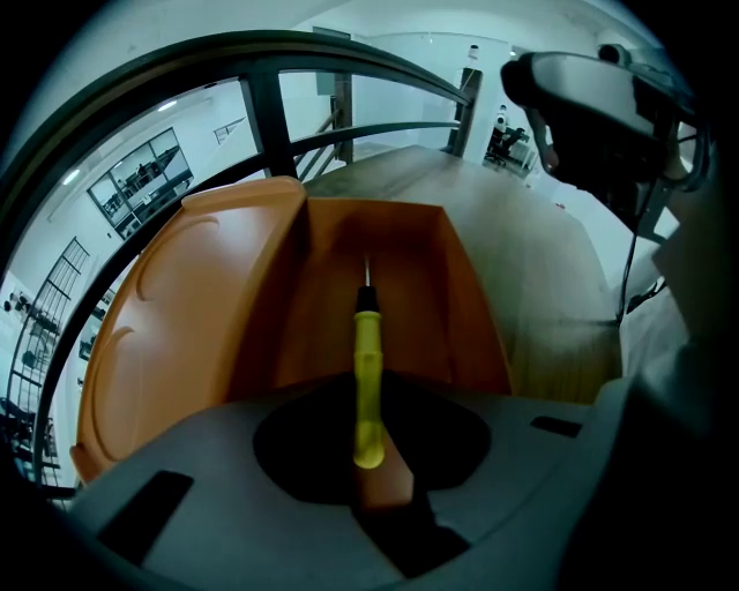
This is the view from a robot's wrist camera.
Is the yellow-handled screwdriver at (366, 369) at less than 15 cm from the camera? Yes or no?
yes

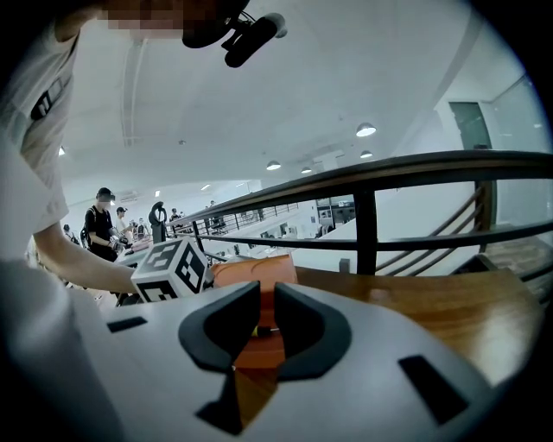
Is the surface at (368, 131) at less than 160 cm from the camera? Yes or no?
no

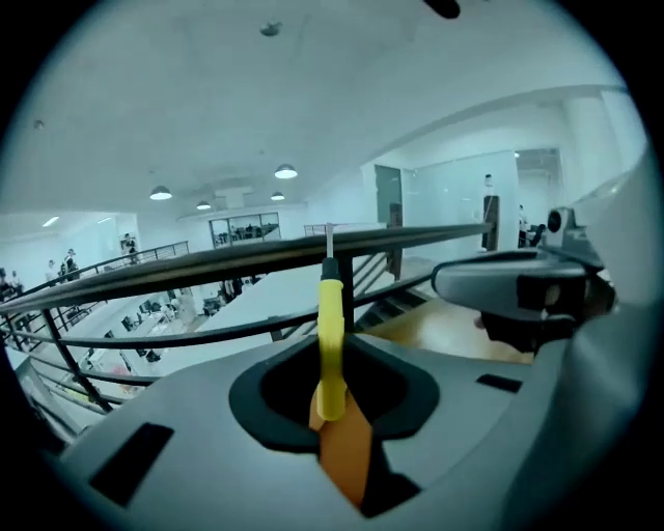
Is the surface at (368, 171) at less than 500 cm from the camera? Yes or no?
yes

